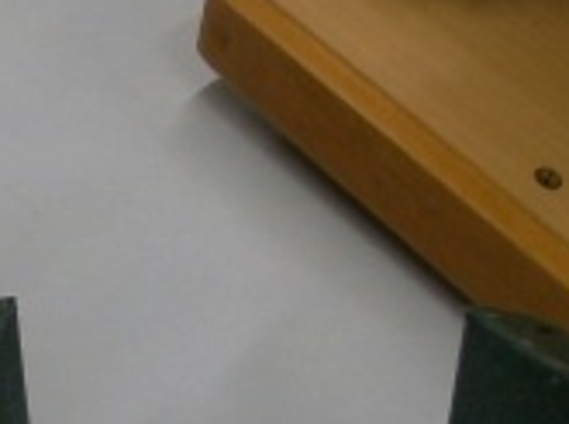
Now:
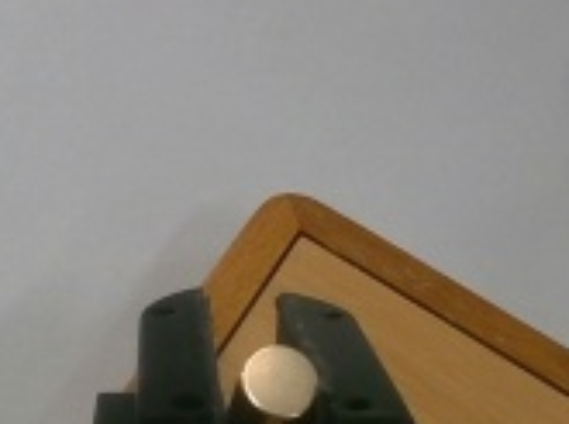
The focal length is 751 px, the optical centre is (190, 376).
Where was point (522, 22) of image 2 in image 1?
out of view
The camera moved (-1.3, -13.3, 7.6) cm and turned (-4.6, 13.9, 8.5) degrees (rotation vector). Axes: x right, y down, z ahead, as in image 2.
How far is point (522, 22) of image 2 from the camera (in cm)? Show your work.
In image 1: out of view, so can't triangulate
Estimated depth ≈ 22.0 cm
